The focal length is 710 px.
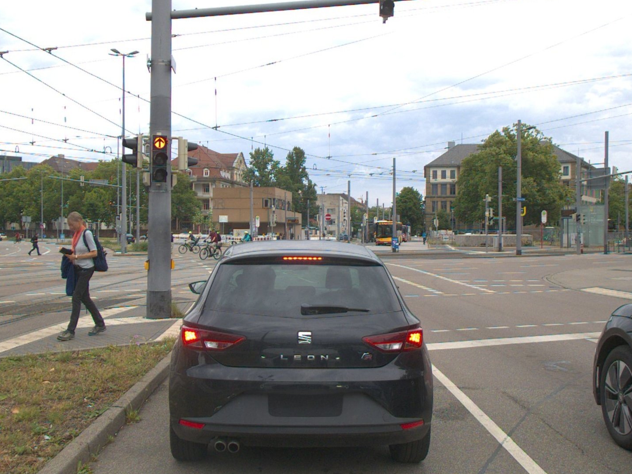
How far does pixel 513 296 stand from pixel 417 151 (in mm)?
17766

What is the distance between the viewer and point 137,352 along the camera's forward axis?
8.66m

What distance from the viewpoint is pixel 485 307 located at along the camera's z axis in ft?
53.8

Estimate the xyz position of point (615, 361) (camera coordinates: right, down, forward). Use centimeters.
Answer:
(234, 93, 560)

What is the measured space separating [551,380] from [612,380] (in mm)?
2324

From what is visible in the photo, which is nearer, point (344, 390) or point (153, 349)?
point (344, 390)

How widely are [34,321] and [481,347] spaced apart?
26.4 feet

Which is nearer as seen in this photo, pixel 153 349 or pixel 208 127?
pixel 153 349

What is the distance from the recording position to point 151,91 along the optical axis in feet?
42.2

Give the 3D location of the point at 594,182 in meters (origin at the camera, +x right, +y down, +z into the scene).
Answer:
(20.87, -3.89, 53.56)

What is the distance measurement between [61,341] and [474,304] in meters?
10.1

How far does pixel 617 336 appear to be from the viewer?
552 centimetres

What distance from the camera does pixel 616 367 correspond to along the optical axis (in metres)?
5.57

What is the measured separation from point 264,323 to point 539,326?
9.69 metres

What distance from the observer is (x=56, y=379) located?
22.9ft

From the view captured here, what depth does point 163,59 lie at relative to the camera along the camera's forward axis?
42.1 ft

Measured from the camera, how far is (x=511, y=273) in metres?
29.3

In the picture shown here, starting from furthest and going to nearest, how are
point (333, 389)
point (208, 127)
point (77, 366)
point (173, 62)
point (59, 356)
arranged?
point (208, 127) → point (173, 62) → point (59, 356) → point (77, 366) → point (333, 389)

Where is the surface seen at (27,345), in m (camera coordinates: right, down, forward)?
(-4.03, 1.44, 9.88)

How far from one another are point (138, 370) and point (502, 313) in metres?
9.73

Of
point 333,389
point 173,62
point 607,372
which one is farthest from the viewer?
point 173,62

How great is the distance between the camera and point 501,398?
22.6 feet
